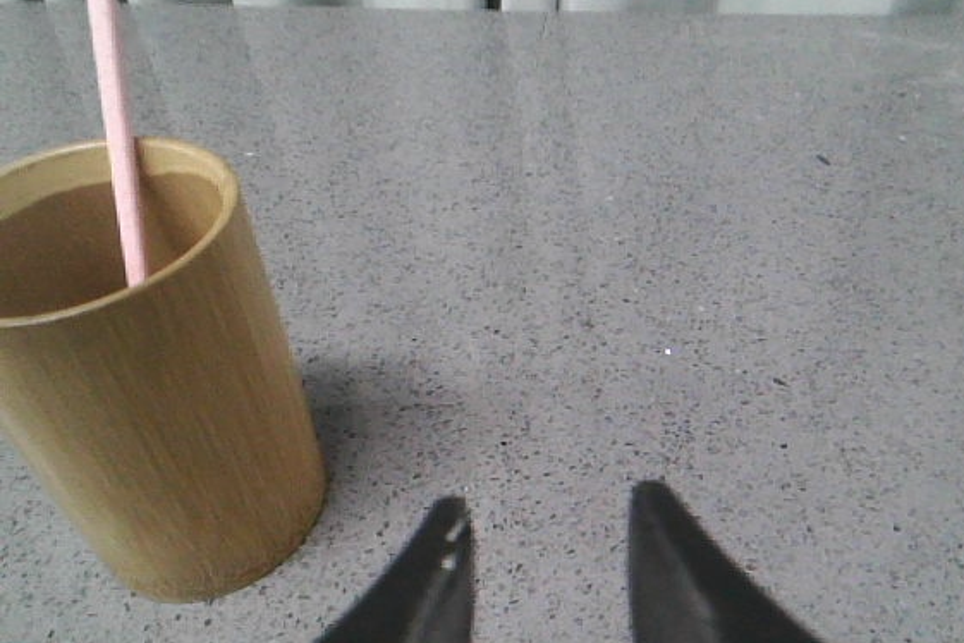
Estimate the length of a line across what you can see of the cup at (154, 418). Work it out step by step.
Physical size ≈ 14.8 cm
Edges: (70, 146), (210, 598)
Apparent size = √((210 - 70)² + (598 - 146)²) = 473 px
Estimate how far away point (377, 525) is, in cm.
30.2
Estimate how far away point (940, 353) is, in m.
0.36
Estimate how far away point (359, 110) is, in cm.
51.5
